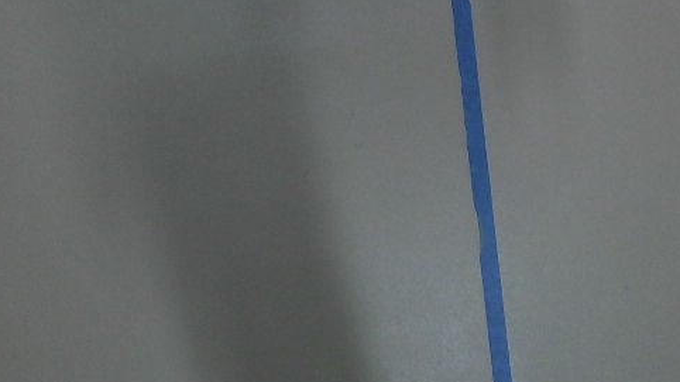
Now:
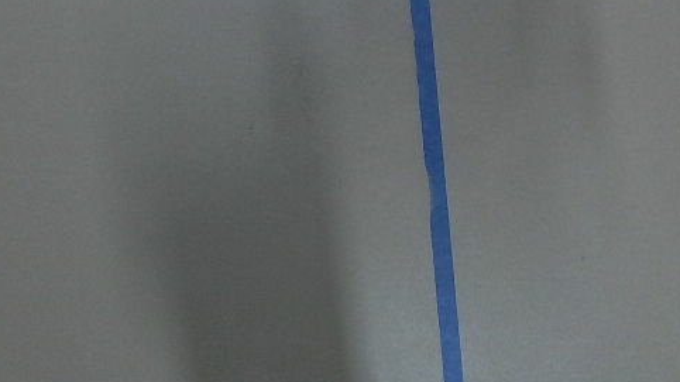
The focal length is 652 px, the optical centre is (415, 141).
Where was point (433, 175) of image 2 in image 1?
[482, 215]
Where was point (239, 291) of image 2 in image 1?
[298, 330]
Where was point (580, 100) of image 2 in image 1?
[621, 140]
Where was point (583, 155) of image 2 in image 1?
[624, 192]
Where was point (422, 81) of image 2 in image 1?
[470, 125]
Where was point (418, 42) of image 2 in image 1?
[465, 89]
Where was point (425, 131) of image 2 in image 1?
[473, 174]
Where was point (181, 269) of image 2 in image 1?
[242, 312]
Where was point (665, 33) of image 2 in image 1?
out of view
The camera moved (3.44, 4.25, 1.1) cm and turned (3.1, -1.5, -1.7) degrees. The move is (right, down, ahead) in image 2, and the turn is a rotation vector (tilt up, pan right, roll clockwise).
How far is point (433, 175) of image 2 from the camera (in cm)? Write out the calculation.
Match in image 1: (482, 215)
Lens distortion: small
Corrected for the turn = (482, 215) rotated by (-3.1, 1.5, 1.7) degrees = (497, 254)
Shift in y = 254 - 175 = 79 px
Pixels from centre = 254 - 141 = 113 px
Depth = (focal length · move down - pixels from centre · move ahead) / shift = (652 · 4.25 - 113 · 1.1) / 79 = (2771 - 124.3) / 79 = 2646.7 / 79 = 33.5 cm
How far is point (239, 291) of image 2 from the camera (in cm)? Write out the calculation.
Match in image 1: (298, 330)
Lens distortion: small
Corrected for the turn = (298, 330) rotated by (-3.1, 1.5, 1.7) degrees = (308, 365)
Shift in y = 365 - 291 = 74 px
Pixels from centre = 365 - 141 = 224 px
Depth = (focal length · move down - pixels from centre · move ahead) / shift = (652 · 4.25 - 224 · 1.1) / 74 = (2771 - 246.4) / 74 = 2524.6 / 74 = 34.1 cm
